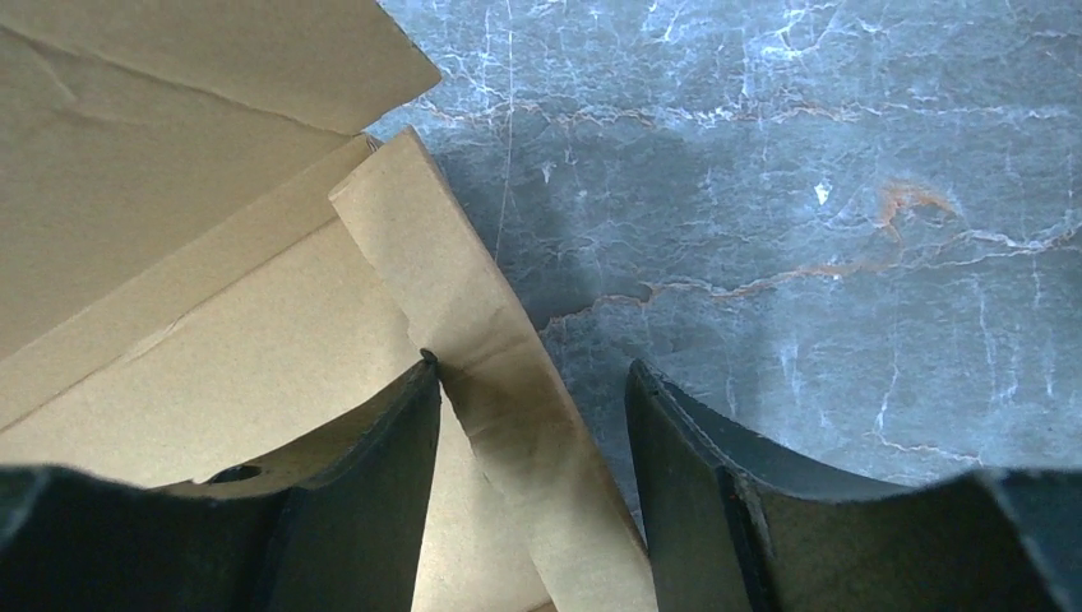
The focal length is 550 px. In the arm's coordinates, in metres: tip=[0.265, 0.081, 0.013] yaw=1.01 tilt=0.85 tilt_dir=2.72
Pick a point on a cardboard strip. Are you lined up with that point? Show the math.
Cardboard strip: pixel (535, 451)
Spot straight below the gripper: (532, 369)
Offset right in the picture ≈ 0.003 m
Offset up in the picture ≈ -0.018 m
Picture right, in the arm's axes = (cos(yaw), sin(yaw)) = (cos(1.01), sin(1.01)) = (0.532, 0.847)
Picture up, in the arm's axes = (-sin(yaw), cos(yaw)) = (-0.847, 0.532)
Move = offset right · picture right + offset up · picture up = 0.003 · (0.532, 0.847) + (-0.018) · (-0.847, 0.532) = (0.017, -0.007) m
Goal = tip + move = (0.265, 0.081) + (0.017, -0.007) = (0.282, 0.074) m
Length of the move = √(0.017² + (-0.007)²) = 0.018 m
Lined up (within 0.02 m)? 0.018 < 0.02, so yes
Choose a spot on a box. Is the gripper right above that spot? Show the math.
Box: pixel (245, 255)
Spot straight below the gripper: (532, 369)
Offset right in the picture ≈ -0.081 m
Offset up in the picture ≈ 0.031 m
Picture right, in the arm's axes = (cos(yaw), sin(yaw)) = (cos(1.01), sin(1.01)) = (0.532, 0.847)
Picture up, in the arm's axes = (-sin(yaw), cos(yaw)) = (-0.847, 0.532)
Move = offset right · picture right + offset up · picture up = -0.081 · (0.532, 0.847) + 0.031 · (-0.847, 0.532) = (-0.069, -0.052) m
Goal = tip + move = (0.265, 0.081) + (-0.069, -0.052) = (0.196, 0.029) m
Length of the move = √((-0.069)² + (-0.052)²) = 0.086 m
Lined up (within 0.02 m)? 0.086 ≥ 0.02, so no
